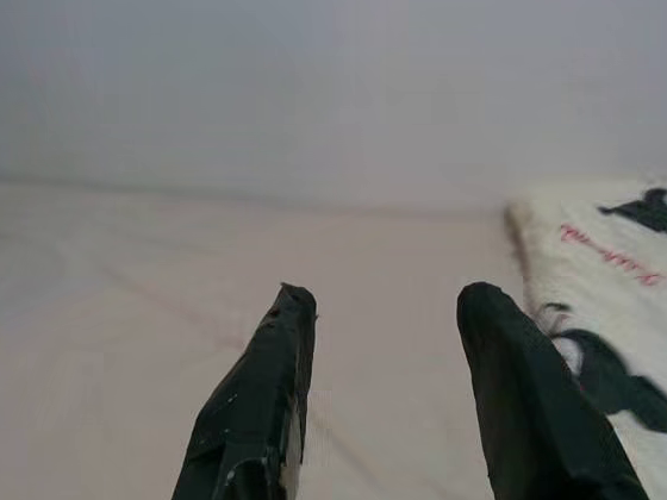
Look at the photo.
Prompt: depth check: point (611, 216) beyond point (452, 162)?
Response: No

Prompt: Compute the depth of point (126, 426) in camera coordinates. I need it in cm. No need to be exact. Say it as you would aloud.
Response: Forty-eight centimetres

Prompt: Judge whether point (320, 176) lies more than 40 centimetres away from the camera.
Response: Yes

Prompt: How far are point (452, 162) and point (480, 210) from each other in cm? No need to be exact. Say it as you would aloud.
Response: Eleven centimetres

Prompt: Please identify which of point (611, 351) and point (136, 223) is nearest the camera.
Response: Point (611, 351)

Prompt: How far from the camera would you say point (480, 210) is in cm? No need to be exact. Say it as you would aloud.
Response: Eighty-eight centimetres

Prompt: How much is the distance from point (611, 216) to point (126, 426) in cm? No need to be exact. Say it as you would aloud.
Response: Seventy centimetres

